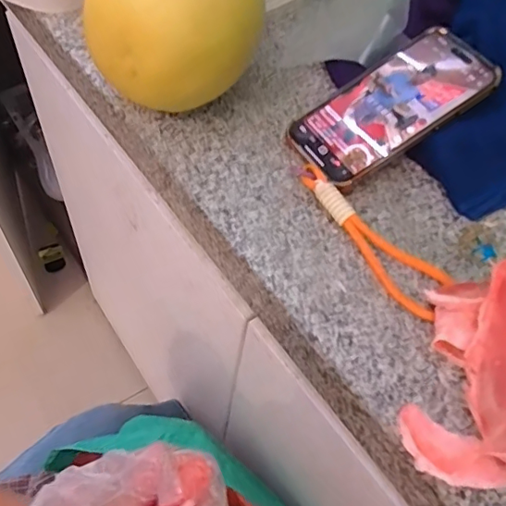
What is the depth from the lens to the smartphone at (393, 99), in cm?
39.6
